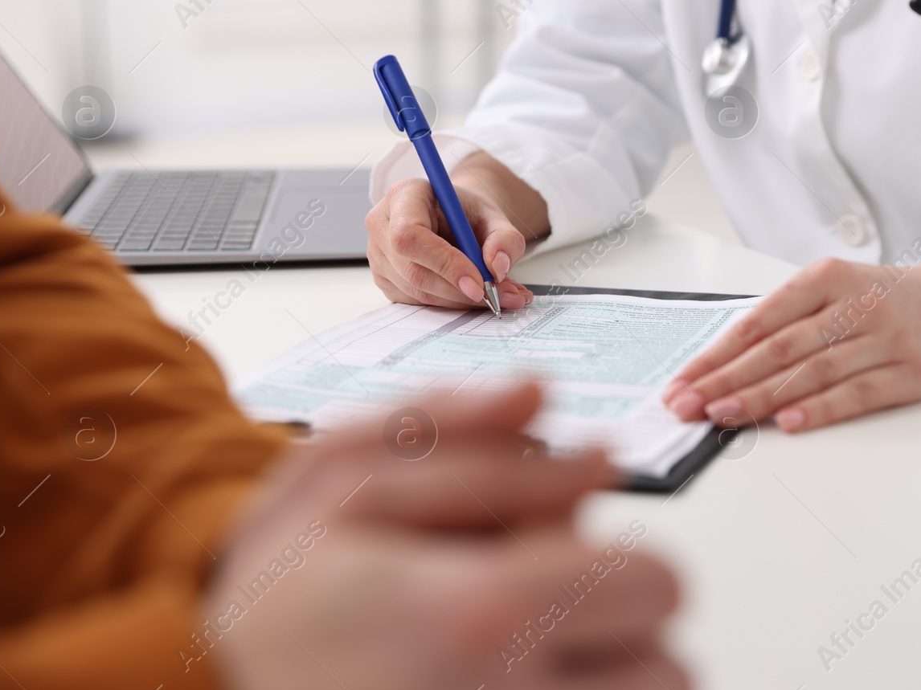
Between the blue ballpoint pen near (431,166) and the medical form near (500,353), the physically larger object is the medical form.
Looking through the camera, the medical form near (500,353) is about 29.0 inches away.
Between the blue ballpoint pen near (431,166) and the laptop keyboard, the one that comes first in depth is the blue ballpoint pen.
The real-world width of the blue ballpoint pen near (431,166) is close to 0.4 inches.
